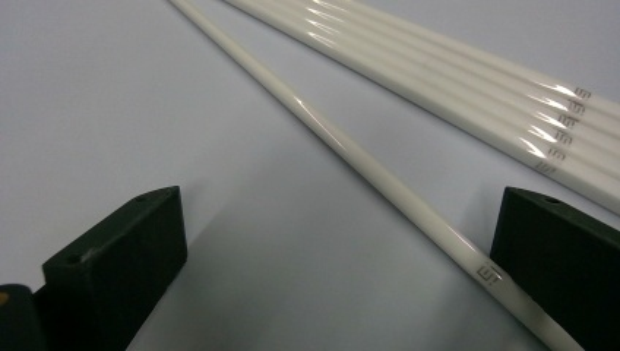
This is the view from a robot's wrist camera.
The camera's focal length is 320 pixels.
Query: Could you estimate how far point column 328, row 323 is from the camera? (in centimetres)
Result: 8.9 centimetres
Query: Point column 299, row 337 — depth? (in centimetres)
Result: 8.8 centimetres
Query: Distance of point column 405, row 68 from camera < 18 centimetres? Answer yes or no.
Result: yes
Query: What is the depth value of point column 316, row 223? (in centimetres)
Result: 10.2 centimetres
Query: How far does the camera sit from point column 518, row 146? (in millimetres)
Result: 108 millimetres
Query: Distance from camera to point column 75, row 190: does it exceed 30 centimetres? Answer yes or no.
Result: no
